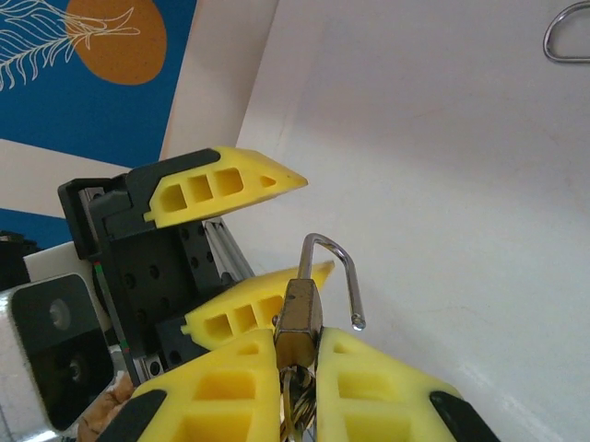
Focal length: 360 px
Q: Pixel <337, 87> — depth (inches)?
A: Depth: 16.0 inches.
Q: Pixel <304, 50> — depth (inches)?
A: Depth: 19.9 inches.
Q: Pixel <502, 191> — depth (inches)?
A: Depth: 8.4 inches.
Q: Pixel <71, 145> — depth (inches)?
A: Depth: 25.5 inches.
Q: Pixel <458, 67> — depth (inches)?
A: Depth: 10.2 inches.
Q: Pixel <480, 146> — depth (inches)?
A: Depth: 9.1 inches.
